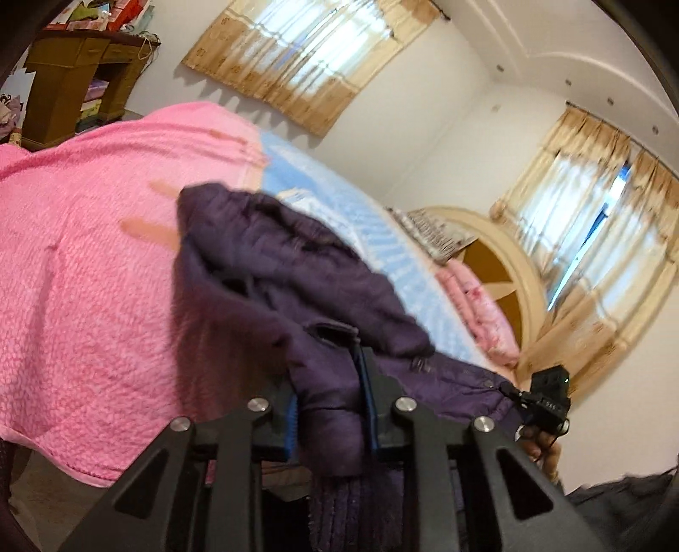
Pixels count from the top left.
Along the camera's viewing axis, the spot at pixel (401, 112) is 200.7 cm out.
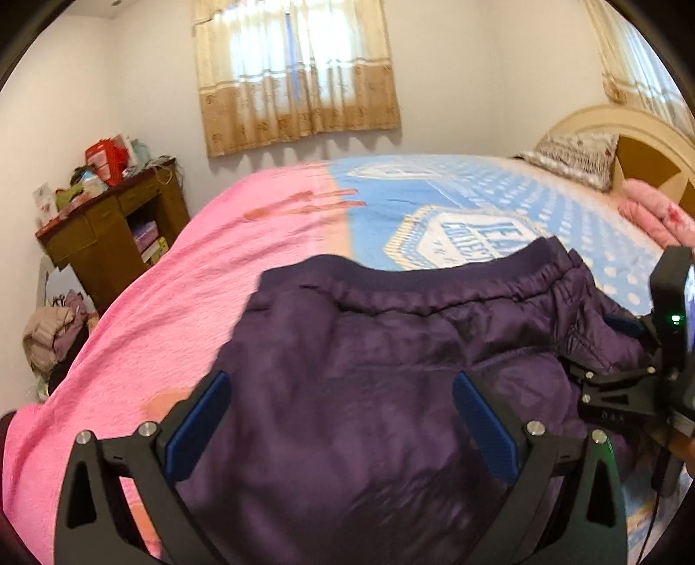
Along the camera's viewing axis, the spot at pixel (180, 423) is 6.9 cm out.
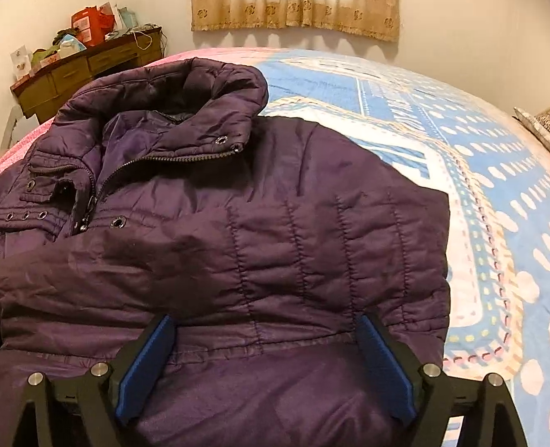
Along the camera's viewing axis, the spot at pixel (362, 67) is 61.0 cm out.
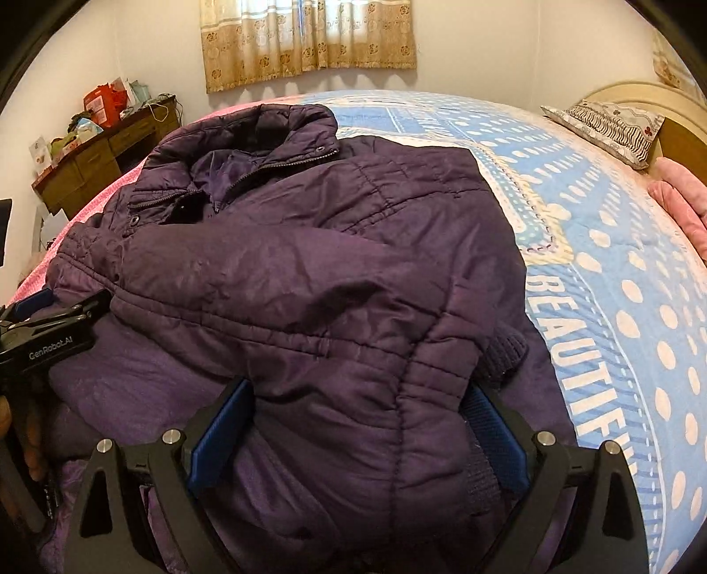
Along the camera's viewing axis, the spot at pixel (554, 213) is 22.3 cm out.
